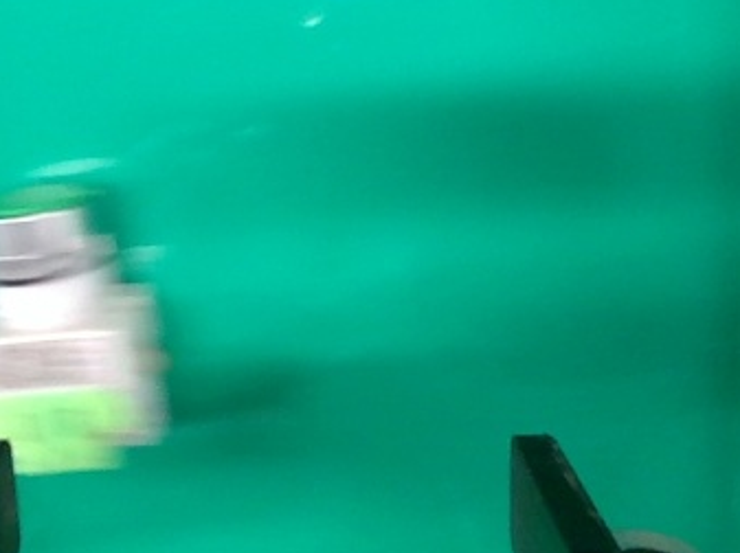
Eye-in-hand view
**How far does the hand need to go straight ahead to be even with the green button near x=51, y=363, in inches?**
1.2

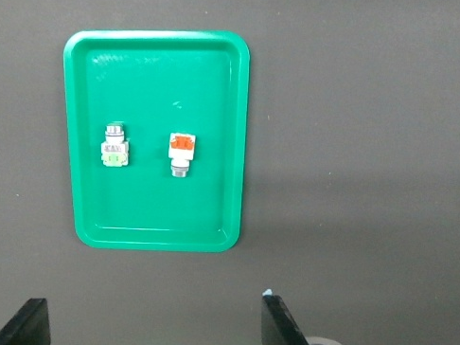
**How far does the hand need to go straight ahead to be even with the orange-capped silver-white button near x=181, y=153, in inches?**
16.0

